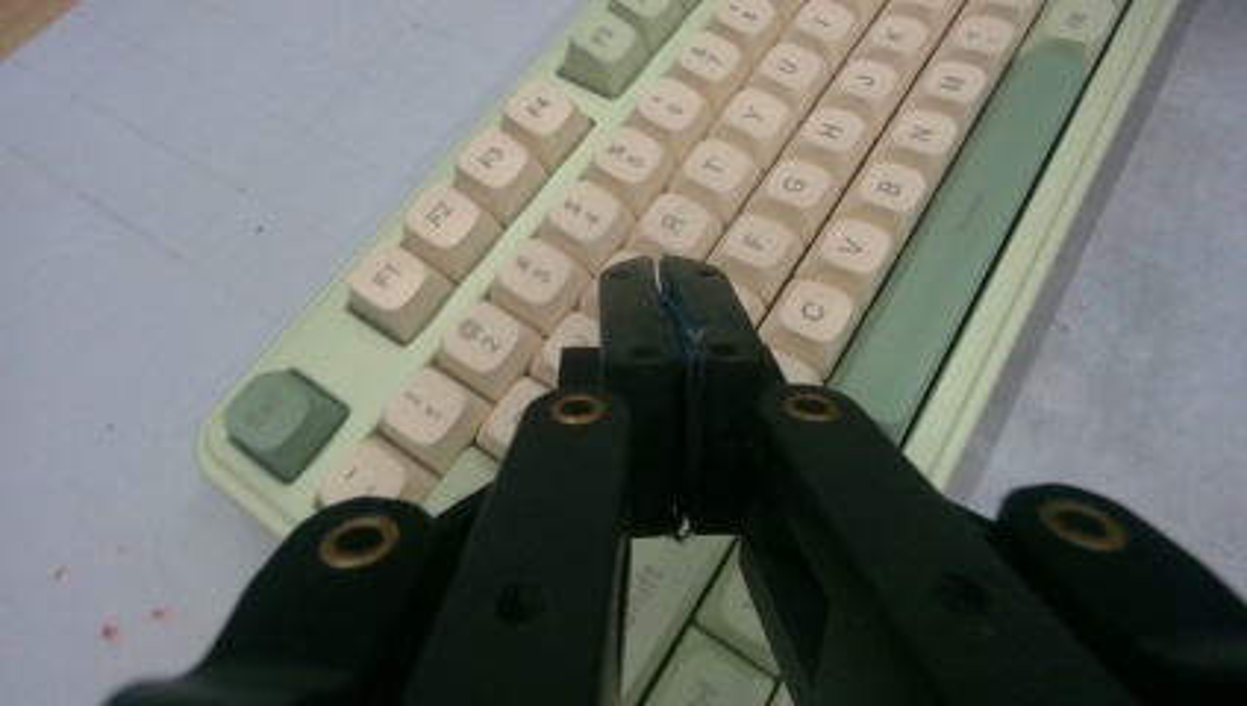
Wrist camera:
> What's the straight distance from the green Esc key at [283, 422] over to the long green space bar at [972, 222]?
~6.0 inches.
> Compute the depth of the long green space bar in camera coordinates.
~5.5 inches.
> Would you mind estimating how wide the green Esc key is?
~0.8 inches.
> Need depth of the green Esc key from the camera.
~5.1 inches.
